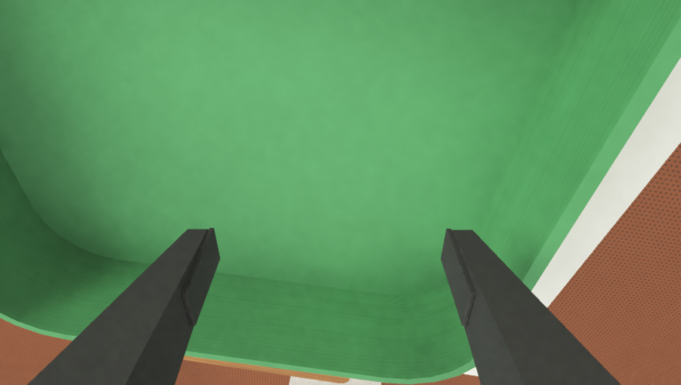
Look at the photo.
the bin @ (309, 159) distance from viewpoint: 8 in.
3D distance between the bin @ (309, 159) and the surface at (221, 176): 2 in.
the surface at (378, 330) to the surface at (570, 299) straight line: 67 in.
